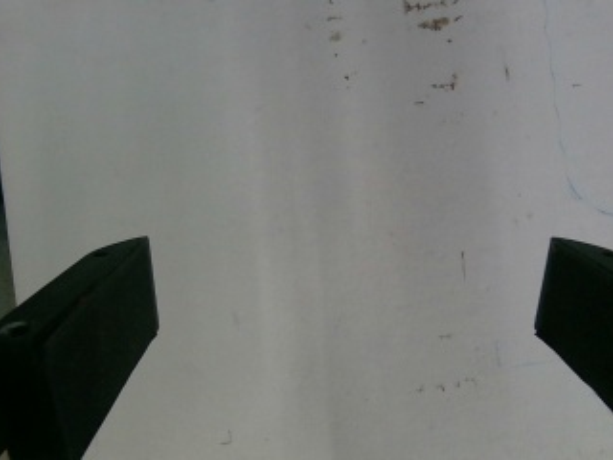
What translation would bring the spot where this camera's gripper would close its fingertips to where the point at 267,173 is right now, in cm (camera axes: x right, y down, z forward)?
(-3.0, -3.6, 10.8)

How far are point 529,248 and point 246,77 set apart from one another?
0.178m

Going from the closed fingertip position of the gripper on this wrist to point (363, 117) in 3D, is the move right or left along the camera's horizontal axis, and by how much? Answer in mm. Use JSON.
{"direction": "right", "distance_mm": 21}

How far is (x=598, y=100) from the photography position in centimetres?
22.6

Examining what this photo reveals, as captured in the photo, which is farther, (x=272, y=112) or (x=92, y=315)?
(x=272, y=112)

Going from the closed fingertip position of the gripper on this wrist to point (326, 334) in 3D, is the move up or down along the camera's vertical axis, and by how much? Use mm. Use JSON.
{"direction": "down", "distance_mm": 49}

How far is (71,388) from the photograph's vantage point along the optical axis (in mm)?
65

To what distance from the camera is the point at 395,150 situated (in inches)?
8.76

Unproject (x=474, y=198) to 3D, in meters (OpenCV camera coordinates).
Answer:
(0.090, -0.017, 0.224)

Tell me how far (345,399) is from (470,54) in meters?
0.197

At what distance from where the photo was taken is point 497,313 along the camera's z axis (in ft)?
0.736

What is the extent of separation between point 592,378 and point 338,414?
0.529ft

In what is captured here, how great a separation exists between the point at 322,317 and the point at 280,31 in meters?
0.153

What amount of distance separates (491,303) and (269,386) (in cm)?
12.7

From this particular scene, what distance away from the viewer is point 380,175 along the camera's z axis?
8.75 inches

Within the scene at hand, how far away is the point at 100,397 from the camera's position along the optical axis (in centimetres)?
7.2

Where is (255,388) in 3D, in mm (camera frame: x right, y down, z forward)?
(-27, 84, 221)

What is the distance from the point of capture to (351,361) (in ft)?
0.730

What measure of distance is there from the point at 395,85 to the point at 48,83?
183 millimetres

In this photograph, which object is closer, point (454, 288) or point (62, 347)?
point (62, 347)

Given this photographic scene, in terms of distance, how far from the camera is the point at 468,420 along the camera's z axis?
224 millimetres

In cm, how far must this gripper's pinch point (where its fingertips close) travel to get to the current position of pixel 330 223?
11.0

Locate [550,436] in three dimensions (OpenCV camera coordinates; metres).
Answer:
(0.134, 0.113, 0.225)

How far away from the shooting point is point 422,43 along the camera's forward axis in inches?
8.76
